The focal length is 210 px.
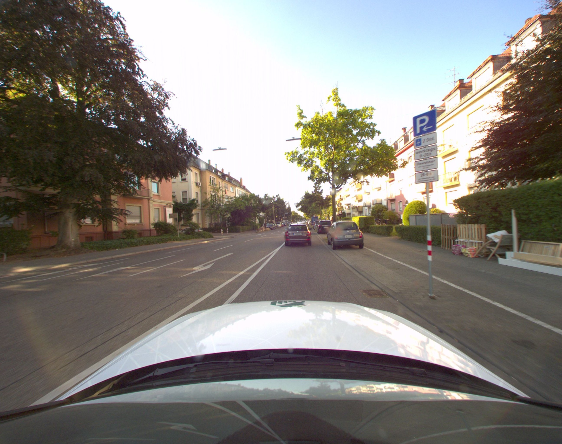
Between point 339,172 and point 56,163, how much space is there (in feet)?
49.6

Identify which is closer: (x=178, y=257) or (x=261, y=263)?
(x=261, y=263)

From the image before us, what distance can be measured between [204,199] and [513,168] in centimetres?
3939

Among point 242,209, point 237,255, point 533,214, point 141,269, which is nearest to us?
point 533,214

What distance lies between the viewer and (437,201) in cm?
2183

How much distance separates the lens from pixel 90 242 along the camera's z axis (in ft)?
57.8

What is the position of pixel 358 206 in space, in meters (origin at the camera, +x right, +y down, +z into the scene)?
(17.45, -3.33, 50.22)

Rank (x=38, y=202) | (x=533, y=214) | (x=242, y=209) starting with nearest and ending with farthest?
(x=533, y=214) < (x=38, y=202) < (x=242, y=209)

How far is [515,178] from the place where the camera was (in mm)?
8314

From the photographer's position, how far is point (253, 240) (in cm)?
1901

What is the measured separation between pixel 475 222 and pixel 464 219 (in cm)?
56

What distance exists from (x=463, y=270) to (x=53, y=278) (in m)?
13.1

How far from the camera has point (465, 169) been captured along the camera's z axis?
995cm

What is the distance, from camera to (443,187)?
68.4 feet

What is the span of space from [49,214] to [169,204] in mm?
14242

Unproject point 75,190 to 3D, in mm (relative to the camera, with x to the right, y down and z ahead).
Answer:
(-11259, -1582, 11308)

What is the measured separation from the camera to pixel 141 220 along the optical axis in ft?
79.0

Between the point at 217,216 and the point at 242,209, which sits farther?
the point at 242,209

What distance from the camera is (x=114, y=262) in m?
10.5

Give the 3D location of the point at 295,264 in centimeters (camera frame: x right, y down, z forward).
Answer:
(38, 157, 768)

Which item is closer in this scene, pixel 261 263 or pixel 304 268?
pixel 304 268

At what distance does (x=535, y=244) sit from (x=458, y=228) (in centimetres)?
265

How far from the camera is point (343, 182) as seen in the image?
1745 centimetres
